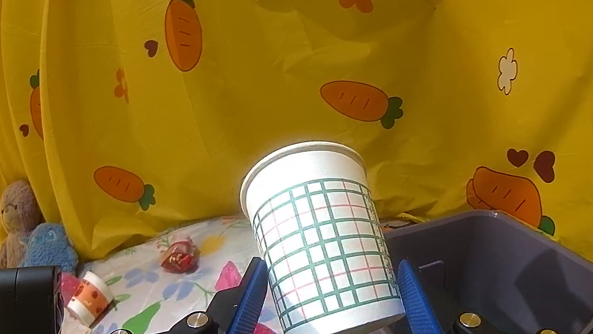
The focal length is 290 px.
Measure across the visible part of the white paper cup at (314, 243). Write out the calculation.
Real size: about 5.0 cm
Endpoints: (264, 258), (380, 224)
Apparent size = sqrt((380 - 264)^2 + (258 - 224)^2) = 121 px
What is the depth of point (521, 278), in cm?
29.7
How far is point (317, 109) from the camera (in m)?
0.55
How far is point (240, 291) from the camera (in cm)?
9.2
